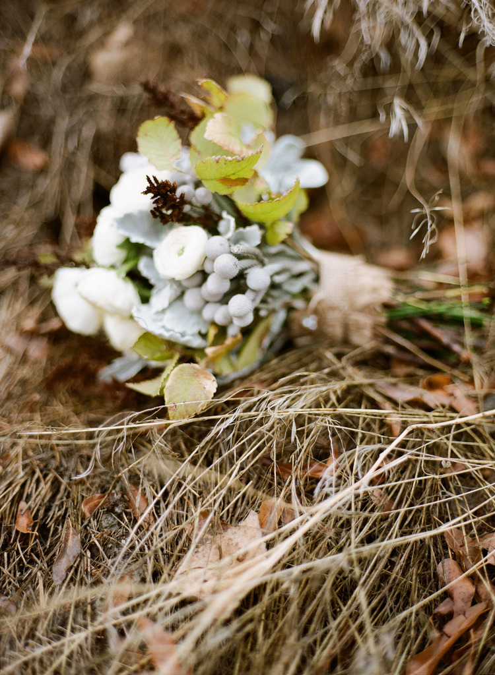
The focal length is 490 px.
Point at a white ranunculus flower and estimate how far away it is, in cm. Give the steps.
Location: (74, 302)
Endpoints: (60, 267), (88, 335)
Span in pixels = √((88 - 60)² + (335 - 267)²) = 74 px
Physical span ≈ 5.0 cm
Distance from the camera = focal length × physical span / span in pixels = 490 × 5.0 / 74 = 33.1 cm
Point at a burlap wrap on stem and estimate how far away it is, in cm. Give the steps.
Location: (345, 301)
Endpoints: (300, 336), (376, 267)
Span in pixels = √((376 - 300)² + (336 - 267)²) = 103 px
Physical span ≈ 7.8 cm
Distance from the camera = focal length × physical span / span in pixels = 490 × 7.8 / 103 = 37.1 cm
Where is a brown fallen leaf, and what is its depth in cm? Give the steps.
Location: (219, 559)
Endpoints: (177, 592), (259, 527)
Span in pixels = √((259 - 177)² + (592 - 527)²) = 105 px
Physical span ≈ 5.7 cm
Distance from the camera = focal length × physical span / span in pixels = 490 × 5.7 / 105 = 26.6 cm
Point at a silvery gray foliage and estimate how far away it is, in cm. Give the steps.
Location: (173, 324)
Endpoints: (134, 311), (204, 333)
Span in pixels = √((204 - 134)² + (333 - 311)²) = 73 px
Physical span ≈ 4.8 cm
Distance from the camera = focal length × physical span / span in pixels = 490 × 4.8 / 73 = 32.2 cm
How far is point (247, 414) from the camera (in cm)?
29.9
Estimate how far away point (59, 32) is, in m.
0.429
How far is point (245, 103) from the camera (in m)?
0.341
